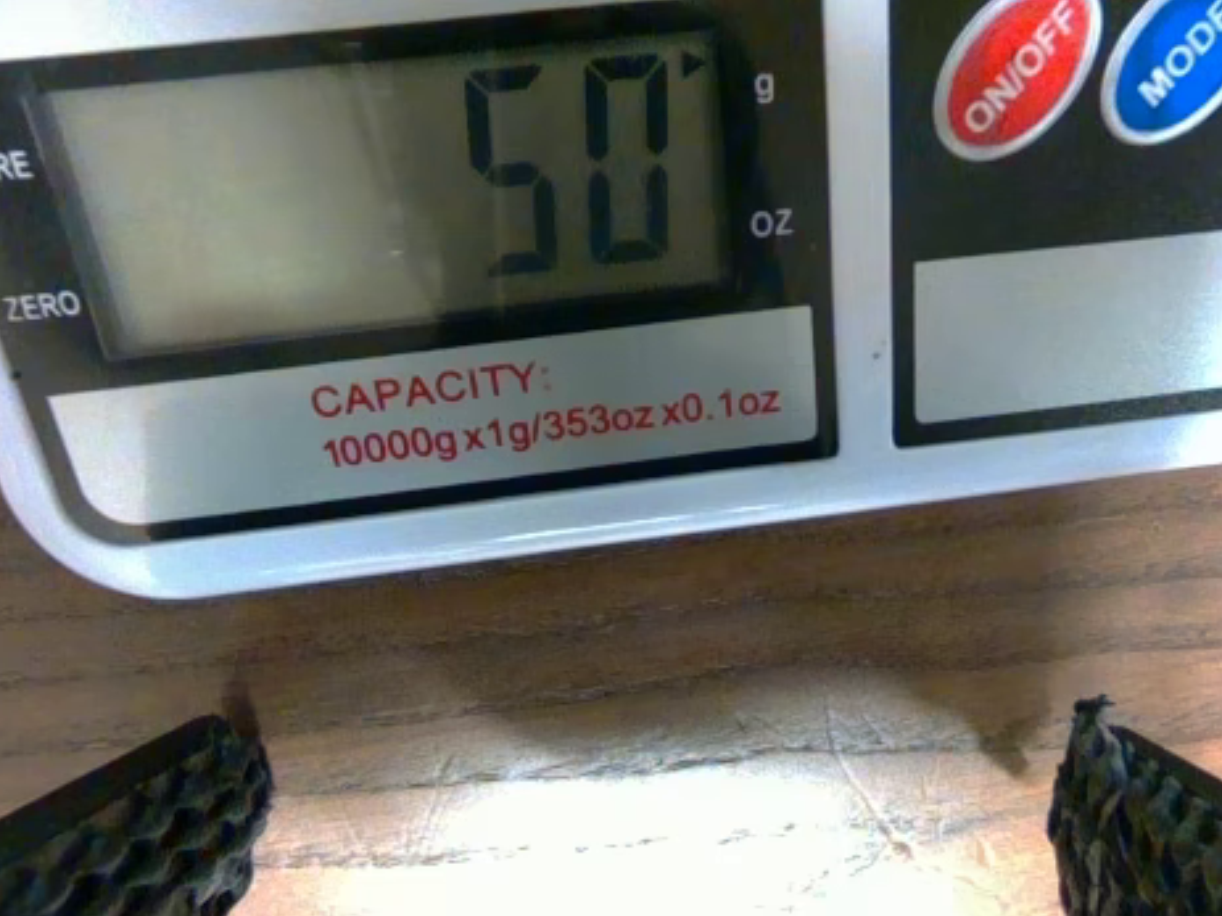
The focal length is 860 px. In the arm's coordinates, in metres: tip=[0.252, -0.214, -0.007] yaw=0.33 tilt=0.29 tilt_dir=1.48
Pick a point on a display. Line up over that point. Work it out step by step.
Display: at (315, 199)
Going straight down, the gripper lands at: (647, 743)
Offset right in the picture ≈ -0.028 m
Offset up in the picture ≈ 0.059 m
Picture right, in the arm's axes = (cos(yaw), sin(yaw)) = (cos(0.33), sin(0.33)) = (0.946, 0.324)
Picture up, in the arm's axes = (-sin(yaw), cos(yaw)) = (-0.324, 0.946)
Move = offset right × picture right + offset up × picture up = -0.028 × (0.946, 0.324) + 0.059 × (-0.324, 0.946) = (-0.046, 0.047) m
Goal = tip + move = (0.252, -0.214) + (-0.046, 0.047) = (0.206, -0.167) m
Distance to move = √((-0.046)² + 0.047²) = 0.066 m
Lined up before the move (within 0.02 m)? 0.066 ≥ 0.02, so no
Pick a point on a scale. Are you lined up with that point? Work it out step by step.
Scale: at (431, 283)
Going straight down, the gripper lands at: (647, 743)
Offset right in the picture ≈ -0.020 m
Offset up in the picture ≈ 0.052 m
Picture right, in the arm's axes = (cos(yaw), sin(yaw)) = (cos(0.33), sin(0.33)) = (0.946, 0.324)
Picture up, in the arm's axes = (-sin(yaw), cos(yaw)) = (-0.324, 0.946)
Move = offset right × picture right + offset up × picture up = -0.020 × (0.946, 0.324) + 0.052 × (-0.324, 0.946) = (-0.036, 0.043) m
Goal = tip + move = (0.252, -0.214) + (-0.036, 0.043) = (0.216, -0.171) m
Distance to move = √((-0.036)² + 0.043²) = 0.056 m
Lined up (within 0.02 m)? 0.056 ≥ 0.02, so no
